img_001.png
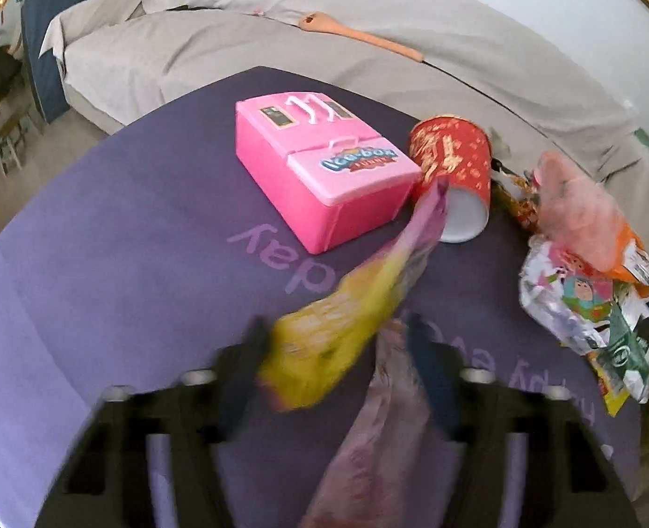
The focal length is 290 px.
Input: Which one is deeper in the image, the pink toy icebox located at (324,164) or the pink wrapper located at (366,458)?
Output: pink toy icebox
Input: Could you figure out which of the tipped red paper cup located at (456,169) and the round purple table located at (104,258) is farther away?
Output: tipped red paper cup
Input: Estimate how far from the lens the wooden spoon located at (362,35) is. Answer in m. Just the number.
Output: 0.659
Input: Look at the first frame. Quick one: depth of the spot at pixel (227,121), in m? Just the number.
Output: 0.225
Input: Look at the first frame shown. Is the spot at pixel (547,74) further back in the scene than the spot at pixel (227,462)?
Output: yes
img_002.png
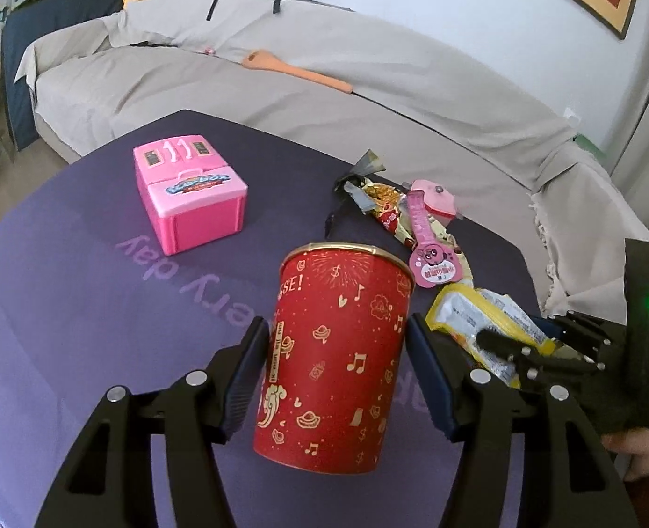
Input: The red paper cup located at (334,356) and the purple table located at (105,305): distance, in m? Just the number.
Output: 0.165
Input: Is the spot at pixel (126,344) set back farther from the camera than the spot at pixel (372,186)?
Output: no
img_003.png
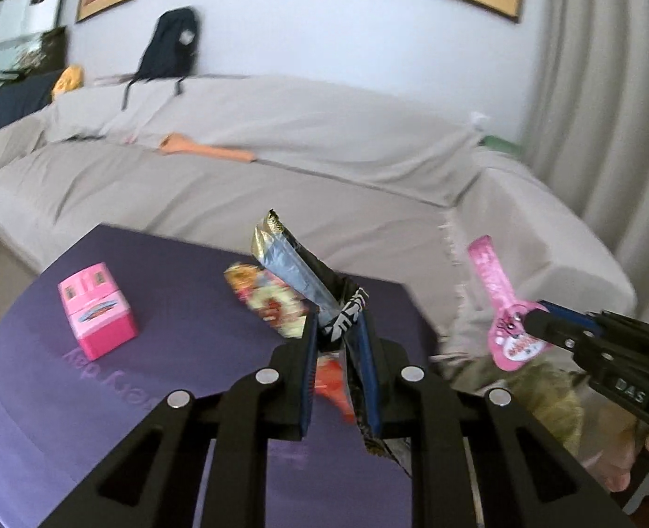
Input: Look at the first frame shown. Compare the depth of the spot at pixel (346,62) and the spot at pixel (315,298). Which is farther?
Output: spot at pixel (346,62)
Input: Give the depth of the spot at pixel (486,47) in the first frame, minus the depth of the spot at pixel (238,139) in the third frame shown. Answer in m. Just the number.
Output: -0.353
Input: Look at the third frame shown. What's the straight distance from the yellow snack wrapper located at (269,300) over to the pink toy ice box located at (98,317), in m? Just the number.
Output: 0.207
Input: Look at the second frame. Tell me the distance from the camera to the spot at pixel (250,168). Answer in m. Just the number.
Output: 0.310
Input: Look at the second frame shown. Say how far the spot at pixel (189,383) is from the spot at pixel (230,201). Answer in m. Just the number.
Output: 0.160
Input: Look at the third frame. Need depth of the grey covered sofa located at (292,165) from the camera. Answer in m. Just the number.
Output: 0.893
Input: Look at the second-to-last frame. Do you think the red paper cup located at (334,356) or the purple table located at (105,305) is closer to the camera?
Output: red paper cup
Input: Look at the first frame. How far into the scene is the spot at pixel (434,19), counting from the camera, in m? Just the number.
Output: 0.569
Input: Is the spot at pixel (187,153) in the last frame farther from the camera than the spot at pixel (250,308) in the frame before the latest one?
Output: yes
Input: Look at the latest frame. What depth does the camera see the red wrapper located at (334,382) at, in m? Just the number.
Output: 0.269
